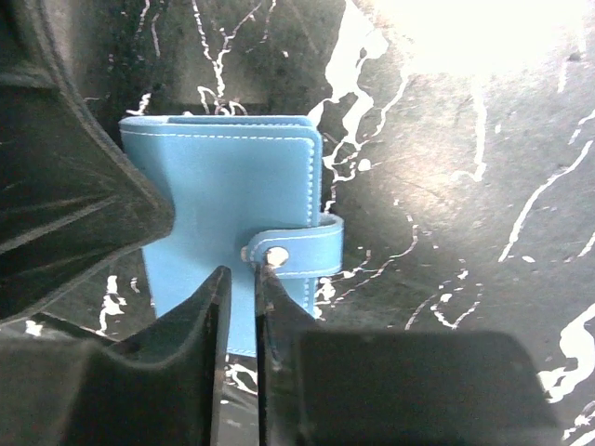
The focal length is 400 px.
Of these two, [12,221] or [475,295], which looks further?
[475,295]

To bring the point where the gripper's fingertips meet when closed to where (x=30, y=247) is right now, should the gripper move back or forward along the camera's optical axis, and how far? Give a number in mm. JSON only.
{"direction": "back", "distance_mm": 38}

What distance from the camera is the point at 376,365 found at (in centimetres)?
3.3

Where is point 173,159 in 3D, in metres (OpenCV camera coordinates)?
(-0.047, -0.024, 0.148)

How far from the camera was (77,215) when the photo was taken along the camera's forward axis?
0.368 ft

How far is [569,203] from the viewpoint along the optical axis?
0.162 metres

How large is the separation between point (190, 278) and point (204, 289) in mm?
60

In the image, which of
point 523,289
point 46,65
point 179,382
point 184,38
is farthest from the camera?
point 523,289

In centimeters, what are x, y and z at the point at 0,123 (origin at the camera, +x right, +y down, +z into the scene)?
(-7.0, -2.4, 8.8)

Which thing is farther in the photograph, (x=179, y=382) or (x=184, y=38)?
(x=184, y=38)

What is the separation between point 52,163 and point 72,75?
0.068m

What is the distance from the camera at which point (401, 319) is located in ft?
0.635

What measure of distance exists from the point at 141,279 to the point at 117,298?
0.070ft

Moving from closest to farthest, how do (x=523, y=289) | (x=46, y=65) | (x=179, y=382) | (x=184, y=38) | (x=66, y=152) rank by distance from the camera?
1. (x=179, y=382)
2. (x=46, y=65)
3. (x=66, y=152)
4. (x=184, y=38)
5. (x=523, y=289)

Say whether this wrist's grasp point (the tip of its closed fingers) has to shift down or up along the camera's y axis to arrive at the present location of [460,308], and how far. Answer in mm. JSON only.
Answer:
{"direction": "down", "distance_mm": 20}

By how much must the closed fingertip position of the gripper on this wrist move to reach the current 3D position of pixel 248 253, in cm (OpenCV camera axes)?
(0.2, -0.7, 0.8)

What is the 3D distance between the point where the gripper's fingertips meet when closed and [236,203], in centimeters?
2.7

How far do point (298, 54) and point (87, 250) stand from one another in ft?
0.327

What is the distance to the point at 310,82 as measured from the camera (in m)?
0.148

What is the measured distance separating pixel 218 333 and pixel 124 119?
10.2 centimetres

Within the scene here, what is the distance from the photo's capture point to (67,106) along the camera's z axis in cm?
9.6

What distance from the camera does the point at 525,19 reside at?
0.135m

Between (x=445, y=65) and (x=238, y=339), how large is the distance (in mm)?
137

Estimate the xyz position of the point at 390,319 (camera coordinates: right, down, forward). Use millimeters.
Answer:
(44, 46, 194)

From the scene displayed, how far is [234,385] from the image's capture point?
22.7 cm

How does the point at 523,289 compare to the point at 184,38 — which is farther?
the point at 523,289

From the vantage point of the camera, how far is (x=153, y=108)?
0.156 metres
